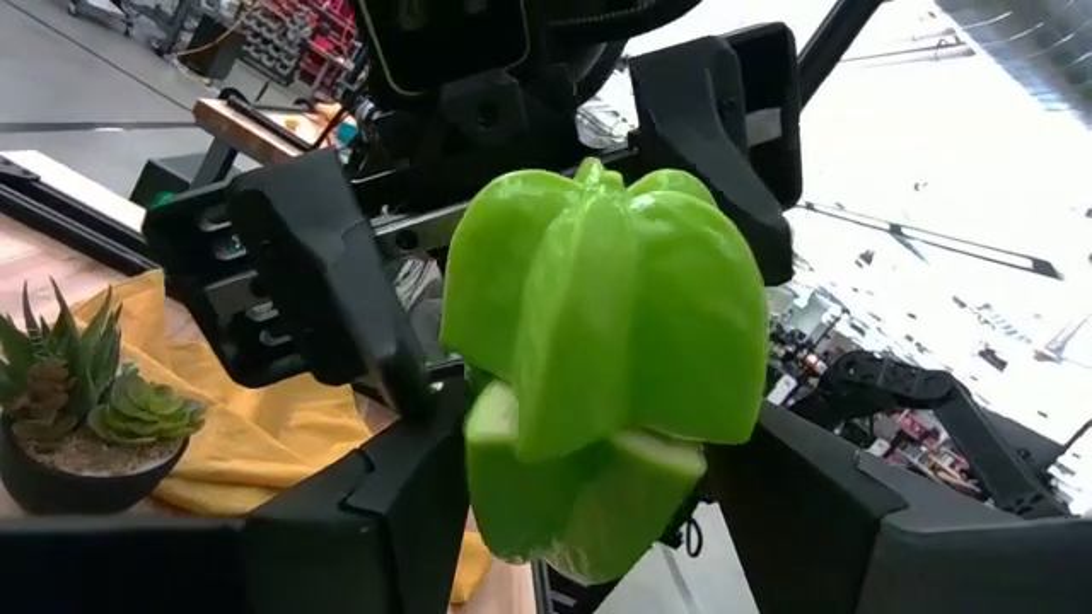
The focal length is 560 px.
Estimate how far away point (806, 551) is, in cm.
7.2
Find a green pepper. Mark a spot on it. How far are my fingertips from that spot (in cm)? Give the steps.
Where the fingertips would meet: pixel (600, 408), depth ≈ 11.0 cm
Green pepper: pixel (604, 292), depth ≈ 7.5 cm
Forward = object depth - fingertip depth = 7.5 - 11.0 = -3.5 cm
Right of the fingertips ≈ -0.3 cm
Down from the fingertips ≈ -2.2 cm
Total distance = √(forward² + right² + down²) = √((-3.5)² + (-0.3)² + (-2.2)²) = 4.1 cm
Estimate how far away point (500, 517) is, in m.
0.088
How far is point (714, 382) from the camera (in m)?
0.078
